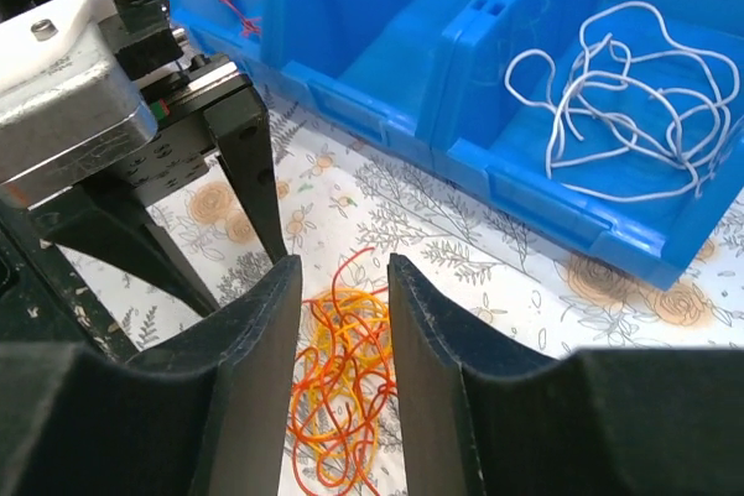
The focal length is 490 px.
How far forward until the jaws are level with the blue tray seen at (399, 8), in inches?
14 inches
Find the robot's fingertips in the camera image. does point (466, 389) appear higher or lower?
lower
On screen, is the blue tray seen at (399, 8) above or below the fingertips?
above
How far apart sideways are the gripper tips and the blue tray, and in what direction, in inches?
2 inches right
